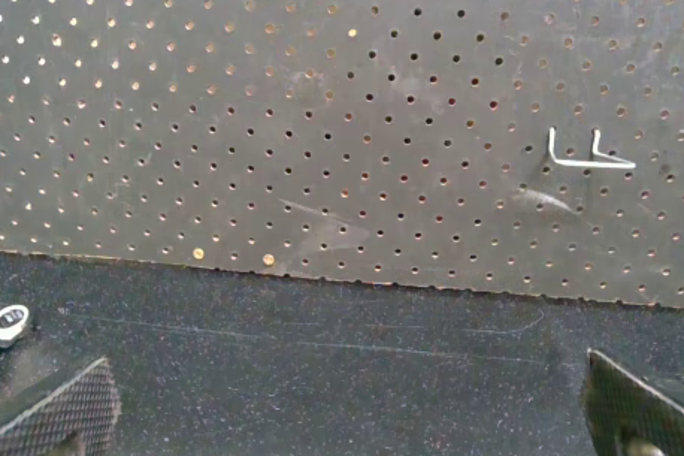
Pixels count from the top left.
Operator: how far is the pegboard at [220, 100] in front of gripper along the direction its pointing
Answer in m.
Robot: roughly 0.242 meters
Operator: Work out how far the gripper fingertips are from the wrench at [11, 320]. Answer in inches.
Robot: roughly 12.0 inches
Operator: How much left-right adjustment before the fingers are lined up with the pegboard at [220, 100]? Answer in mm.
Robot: 94 millimeters left
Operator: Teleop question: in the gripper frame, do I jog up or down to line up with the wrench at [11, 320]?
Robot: down
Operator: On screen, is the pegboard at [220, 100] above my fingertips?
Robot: yes
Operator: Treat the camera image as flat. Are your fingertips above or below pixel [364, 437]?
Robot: above
